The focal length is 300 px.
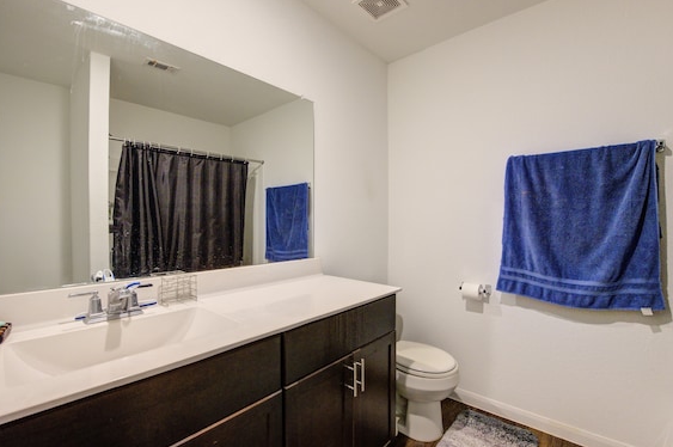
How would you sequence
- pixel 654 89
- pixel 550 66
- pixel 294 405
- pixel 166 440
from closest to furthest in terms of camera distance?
1. pixel 166 440
2. pixel 294 405
3. pixel 654 89
4. pixel 550 66

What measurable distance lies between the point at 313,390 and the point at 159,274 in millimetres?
776

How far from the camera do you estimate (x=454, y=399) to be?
2104 mm

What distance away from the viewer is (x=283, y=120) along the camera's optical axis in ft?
5.63

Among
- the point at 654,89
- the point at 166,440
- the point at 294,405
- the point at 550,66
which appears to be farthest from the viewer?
the point at 550,66

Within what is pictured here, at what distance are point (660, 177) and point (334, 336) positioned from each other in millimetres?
1752

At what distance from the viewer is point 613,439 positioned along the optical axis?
5.23 feet

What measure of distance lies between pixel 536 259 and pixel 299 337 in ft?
4.84

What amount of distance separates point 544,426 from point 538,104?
1886mm

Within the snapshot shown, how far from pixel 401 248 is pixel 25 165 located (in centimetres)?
213

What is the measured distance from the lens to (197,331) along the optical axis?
3.51ft

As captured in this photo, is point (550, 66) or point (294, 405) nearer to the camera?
point (294, 405)

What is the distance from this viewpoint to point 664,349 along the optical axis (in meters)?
1.48

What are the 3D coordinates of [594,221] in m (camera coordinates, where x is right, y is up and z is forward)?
(1.36, 0.01, 1.62)

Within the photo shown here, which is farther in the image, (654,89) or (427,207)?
(427,207)

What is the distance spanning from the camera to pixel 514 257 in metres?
1.84

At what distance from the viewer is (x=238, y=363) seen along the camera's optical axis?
853mm

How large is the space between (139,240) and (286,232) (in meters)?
0.74

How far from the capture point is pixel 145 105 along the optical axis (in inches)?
48.2

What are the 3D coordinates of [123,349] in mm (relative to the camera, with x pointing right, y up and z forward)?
(-683, -404, 946)

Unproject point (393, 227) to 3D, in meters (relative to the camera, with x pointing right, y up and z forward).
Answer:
(0.46, -0.03, 2.43)

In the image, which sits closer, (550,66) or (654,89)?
(654,89)

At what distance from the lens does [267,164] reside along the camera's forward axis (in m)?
1.65
